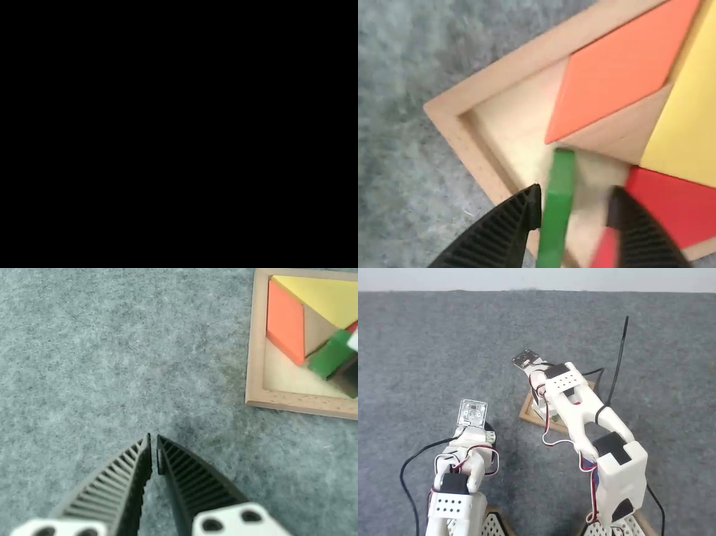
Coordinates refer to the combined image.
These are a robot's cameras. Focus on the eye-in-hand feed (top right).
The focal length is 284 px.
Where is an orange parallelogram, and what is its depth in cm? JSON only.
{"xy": [620, 69], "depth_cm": 10.4}
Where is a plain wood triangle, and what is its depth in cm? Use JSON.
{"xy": [620, 134], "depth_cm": 11.3}
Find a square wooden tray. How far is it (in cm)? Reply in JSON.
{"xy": [451, 119], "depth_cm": 11.6}
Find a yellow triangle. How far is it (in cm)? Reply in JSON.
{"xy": [708, 112], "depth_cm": 10.7}
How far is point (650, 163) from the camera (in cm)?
11.7
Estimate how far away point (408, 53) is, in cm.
10.9
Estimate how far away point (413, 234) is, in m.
0.14
